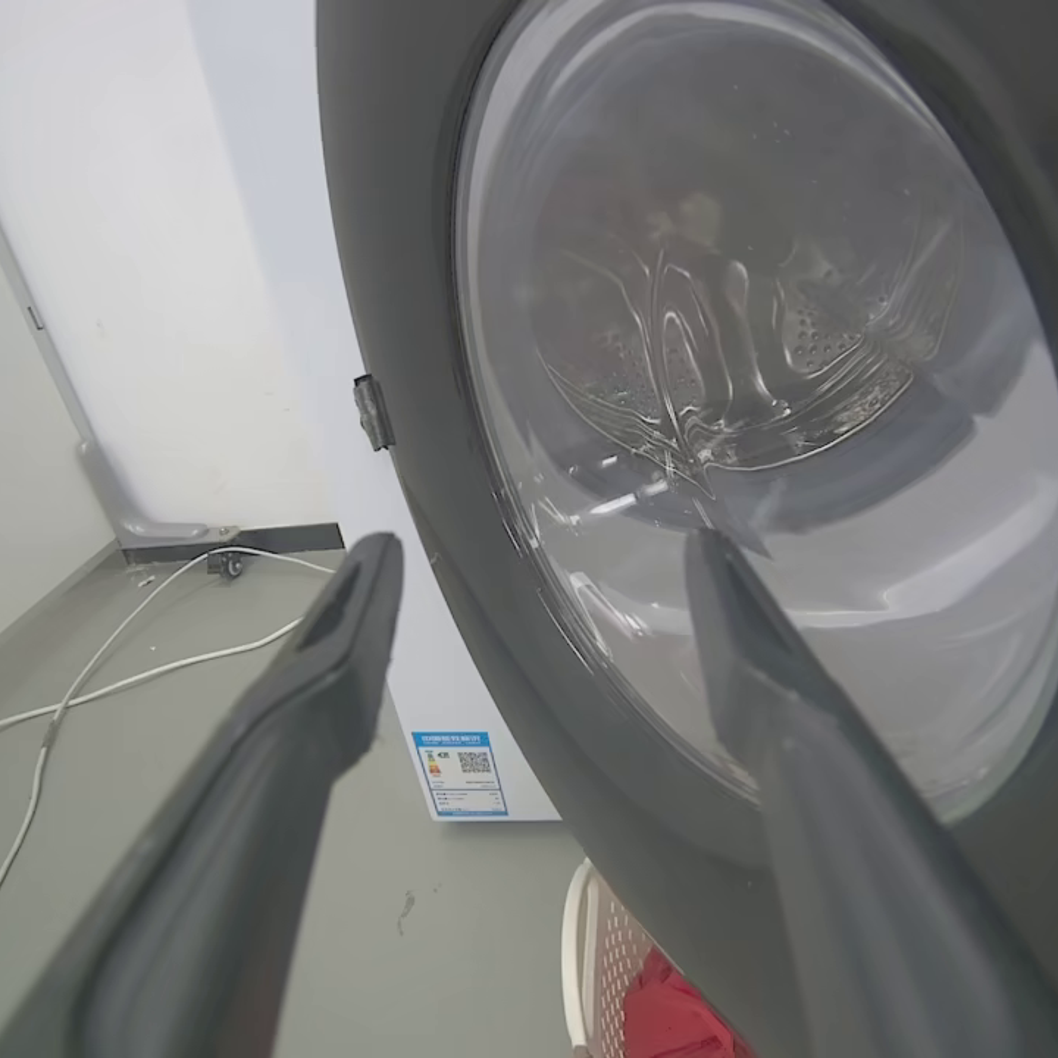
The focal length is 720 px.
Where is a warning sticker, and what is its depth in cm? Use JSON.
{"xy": [451, 751], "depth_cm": 63.6}
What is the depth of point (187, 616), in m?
1.148
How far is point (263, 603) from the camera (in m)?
1.147
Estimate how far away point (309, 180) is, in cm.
41.0
